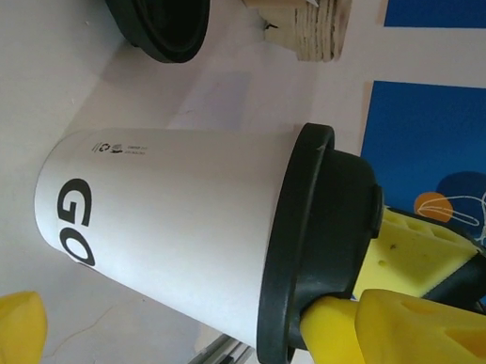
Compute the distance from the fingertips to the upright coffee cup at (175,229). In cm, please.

3.2 cm

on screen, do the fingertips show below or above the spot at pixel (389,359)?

above

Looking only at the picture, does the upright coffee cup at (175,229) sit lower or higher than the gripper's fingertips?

higher

